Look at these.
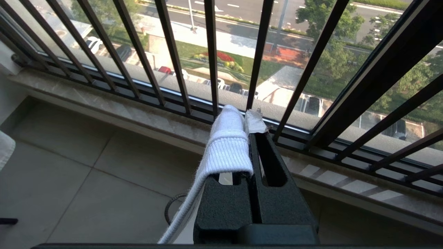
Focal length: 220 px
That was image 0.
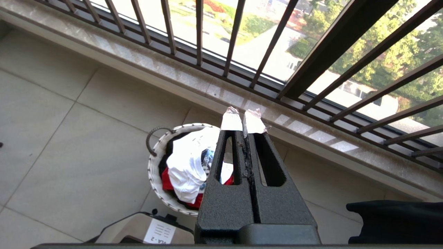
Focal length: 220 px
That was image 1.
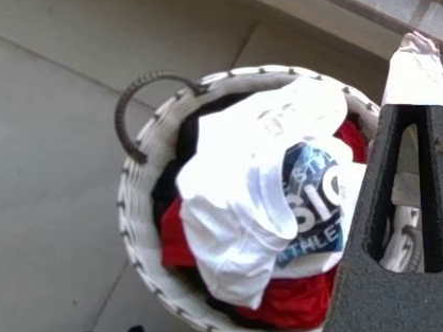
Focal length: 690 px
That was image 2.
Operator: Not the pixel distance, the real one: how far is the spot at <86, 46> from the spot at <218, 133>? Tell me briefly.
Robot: Looks like 43.2 cm.
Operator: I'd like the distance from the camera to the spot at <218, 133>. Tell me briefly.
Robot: Depth: 75.5 cm.
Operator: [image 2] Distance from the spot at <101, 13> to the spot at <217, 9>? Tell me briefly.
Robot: roughly 17.4 cm
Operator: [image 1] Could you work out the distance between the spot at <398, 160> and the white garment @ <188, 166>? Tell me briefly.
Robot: 83.1 cm or so.
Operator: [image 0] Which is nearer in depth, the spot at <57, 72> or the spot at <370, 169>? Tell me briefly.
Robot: The nearer one is the spot at <370, 169>.
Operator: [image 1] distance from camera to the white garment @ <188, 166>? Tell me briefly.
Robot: Maybe 68.8 cm.
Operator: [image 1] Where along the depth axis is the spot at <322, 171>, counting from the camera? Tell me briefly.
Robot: That's 111.7 cm.
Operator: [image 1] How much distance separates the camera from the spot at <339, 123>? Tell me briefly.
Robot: Close to 86.3 cm.
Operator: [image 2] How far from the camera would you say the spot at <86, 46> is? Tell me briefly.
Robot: Depth: 111.0 cm.
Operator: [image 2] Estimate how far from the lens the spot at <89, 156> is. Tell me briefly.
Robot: Roughly 111.6 cm from the viewpoint.
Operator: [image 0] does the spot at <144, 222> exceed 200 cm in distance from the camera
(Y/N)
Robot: N.
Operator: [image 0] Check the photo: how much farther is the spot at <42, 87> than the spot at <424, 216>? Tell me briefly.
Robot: 17.0 cm.
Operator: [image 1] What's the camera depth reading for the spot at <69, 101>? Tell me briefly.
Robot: That's 104.3 cm.
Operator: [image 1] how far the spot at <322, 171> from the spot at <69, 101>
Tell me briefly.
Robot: Around 127.3 cm, point to point.
